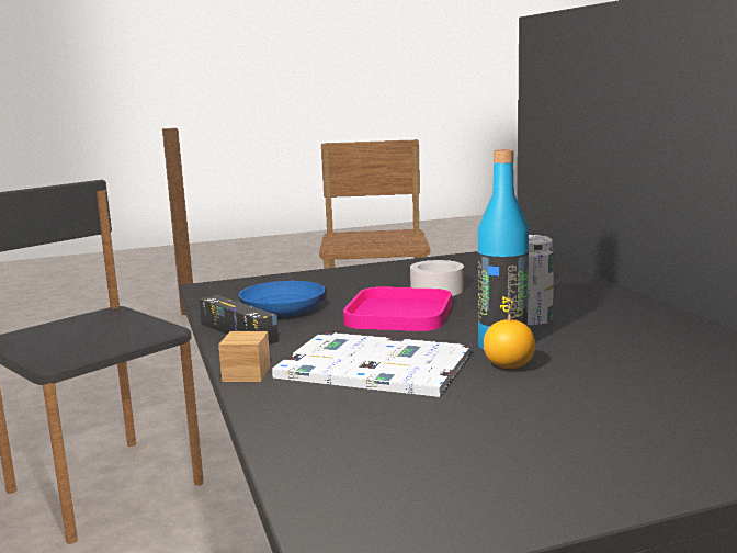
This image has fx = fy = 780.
Operator: Depth reading at the tray at x=398, y=306?
Robot: ~1.43 metres
Operator: Looking at this photo, what's the depth of the book at x=375, y=363?
Robot: ~1.12 metres
Operator: Give me the depth of the bottle at x=502, y=251.
Robot: ~1.14 metres
Operator: Tell me the depth offset from the spot at pixel x=509, y=234 to the spot at pixel x=625, y=10.
Robot: ~0.28 metres
